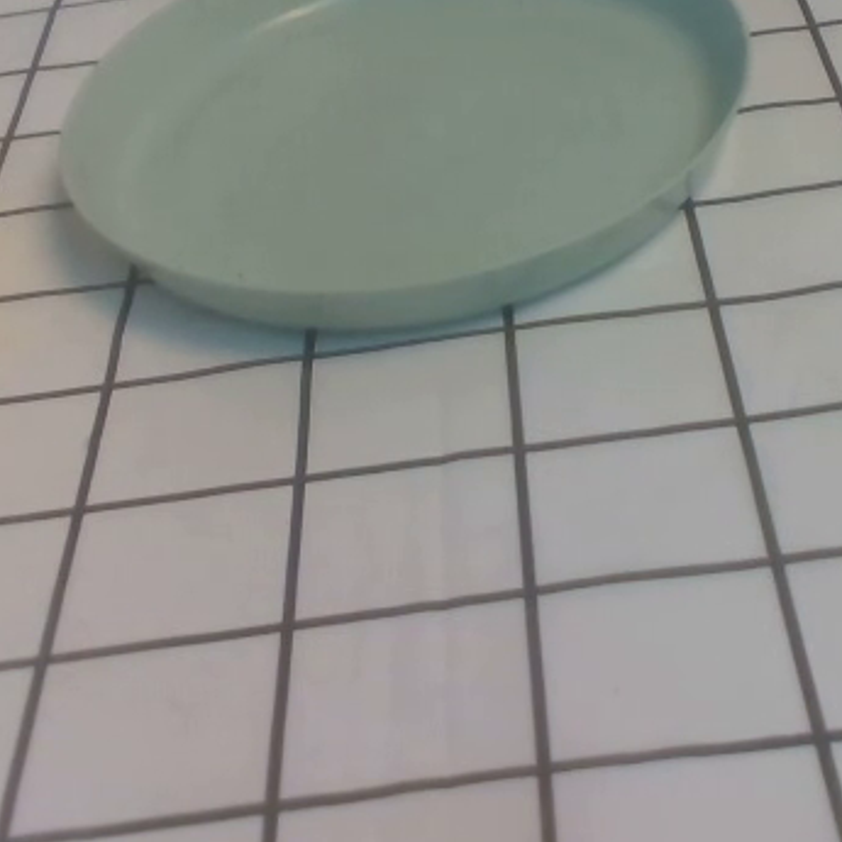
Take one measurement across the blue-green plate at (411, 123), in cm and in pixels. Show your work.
Actual size ≈ 18.3 cm
Edges: (65, 177), (745, 72)
Apparent size = √((745 − 65)² + (177 − 72)²) = 688 px
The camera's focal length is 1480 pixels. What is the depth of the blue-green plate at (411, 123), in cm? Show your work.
Depth = focal length × actual size / apparent size = 1480 × 18.3 / 688 = 39.4 cm
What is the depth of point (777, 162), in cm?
39.2
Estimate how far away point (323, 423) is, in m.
0.34
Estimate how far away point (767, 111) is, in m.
0.41
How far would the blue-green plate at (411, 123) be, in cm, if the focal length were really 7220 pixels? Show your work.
Depth = focal length × actual size / apparent size = 7220 × 18.3 / 688 = 192.0 cm
